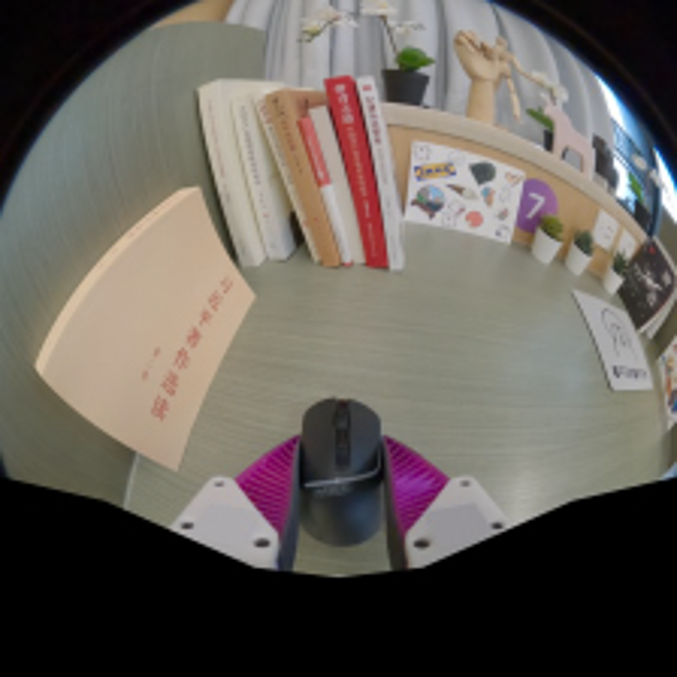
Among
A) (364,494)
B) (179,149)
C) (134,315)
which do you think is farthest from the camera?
(179,149)

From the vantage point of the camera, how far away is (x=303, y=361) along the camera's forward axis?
0.789ft

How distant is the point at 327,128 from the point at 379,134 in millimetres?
50

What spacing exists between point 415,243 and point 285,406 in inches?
11.67

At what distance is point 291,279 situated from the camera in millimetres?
313

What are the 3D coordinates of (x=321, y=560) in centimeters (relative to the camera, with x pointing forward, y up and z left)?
(13.5, -15.7, 1.2)

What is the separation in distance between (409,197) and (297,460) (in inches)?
16.30

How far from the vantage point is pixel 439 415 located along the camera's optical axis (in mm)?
205

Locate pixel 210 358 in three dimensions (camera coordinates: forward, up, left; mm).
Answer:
(227, -19, 121)

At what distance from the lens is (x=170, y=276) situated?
0.591 feet

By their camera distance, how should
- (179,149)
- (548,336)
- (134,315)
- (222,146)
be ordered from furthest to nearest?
(548,336) → (222,146) → (179,149) → (134,315)

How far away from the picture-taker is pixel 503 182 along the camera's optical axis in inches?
12.56

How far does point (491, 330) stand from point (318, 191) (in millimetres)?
242

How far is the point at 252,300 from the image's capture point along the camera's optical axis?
11.44 inches

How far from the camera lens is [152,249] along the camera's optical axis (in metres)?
0.158

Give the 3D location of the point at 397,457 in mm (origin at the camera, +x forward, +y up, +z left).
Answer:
(123, -61, -30)

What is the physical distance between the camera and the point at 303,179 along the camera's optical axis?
0.242 metres

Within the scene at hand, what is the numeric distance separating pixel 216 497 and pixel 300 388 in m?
0.145

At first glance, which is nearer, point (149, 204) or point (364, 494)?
point (364, 494)

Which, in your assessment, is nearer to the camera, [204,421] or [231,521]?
[231,521]

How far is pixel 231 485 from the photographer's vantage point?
9.1 cm

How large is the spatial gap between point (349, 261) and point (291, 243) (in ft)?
0.273

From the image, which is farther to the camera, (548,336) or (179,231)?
(548,336)
